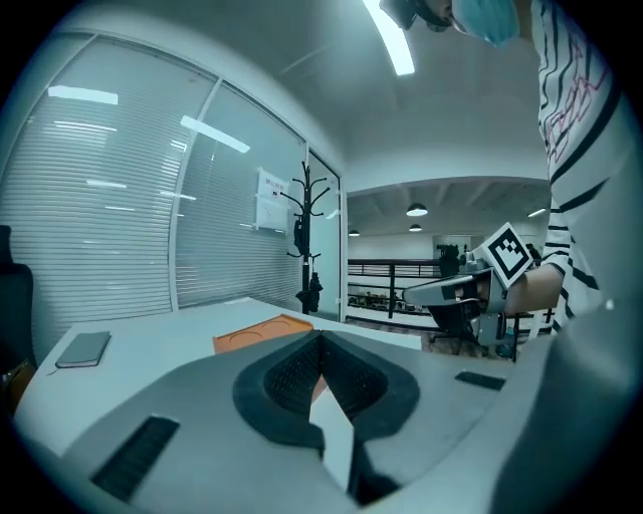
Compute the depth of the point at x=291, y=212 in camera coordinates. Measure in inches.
53.9 inches

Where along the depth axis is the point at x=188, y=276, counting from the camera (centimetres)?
68.2 centimetres

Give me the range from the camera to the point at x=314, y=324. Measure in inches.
23.5 inches

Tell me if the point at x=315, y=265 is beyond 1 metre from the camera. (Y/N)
Y

